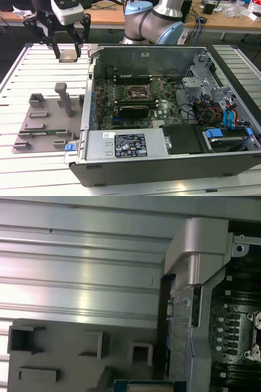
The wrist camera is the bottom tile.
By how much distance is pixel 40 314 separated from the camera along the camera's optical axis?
14.76 inches

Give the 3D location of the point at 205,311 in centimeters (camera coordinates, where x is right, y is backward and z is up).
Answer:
(6.8, -22.5, -1.6)

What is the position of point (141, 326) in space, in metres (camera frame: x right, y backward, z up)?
(0.017, -0.373, -0.049)

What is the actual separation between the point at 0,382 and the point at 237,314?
366 millimetres

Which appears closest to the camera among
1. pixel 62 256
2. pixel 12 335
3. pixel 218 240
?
pixel 218 240

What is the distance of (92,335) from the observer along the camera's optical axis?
365 mm

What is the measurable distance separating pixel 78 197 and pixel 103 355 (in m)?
0.240

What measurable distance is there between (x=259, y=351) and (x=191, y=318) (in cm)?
19.5

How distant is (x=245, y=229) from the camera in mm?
219

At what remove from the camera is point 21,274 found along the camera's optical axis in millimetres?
381

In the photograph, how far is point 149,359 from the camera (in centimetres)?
32.5

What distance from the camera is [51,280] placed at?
0.380 meters

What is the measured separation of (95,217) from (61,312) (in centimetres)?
15.1

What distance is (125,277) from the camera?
1.246 ft

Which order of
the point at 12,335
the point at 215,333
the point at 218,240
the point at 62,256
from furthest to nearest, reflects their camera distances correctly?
1. the point at 62,256
2. the point at 215,333
3. the point at 12,335
4. the point at 218,240

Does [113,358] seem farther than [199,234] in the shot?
Yes

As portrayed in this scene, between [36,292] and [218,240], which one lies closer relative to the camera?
[218,240]

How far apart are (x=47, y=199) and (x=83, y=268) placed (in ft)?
0.387

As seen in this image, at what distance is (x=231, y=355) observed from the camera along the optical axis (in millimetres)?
356

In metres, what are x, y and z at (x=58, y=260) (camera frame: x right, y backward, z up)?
(-0.108, -0.383, 0.049)

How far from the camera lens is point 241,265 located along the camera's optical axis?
34.6 cm

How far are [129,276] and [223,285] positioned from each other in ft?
0.448

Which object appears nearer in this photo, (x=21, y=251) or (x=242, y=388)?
(x=242, y=388)
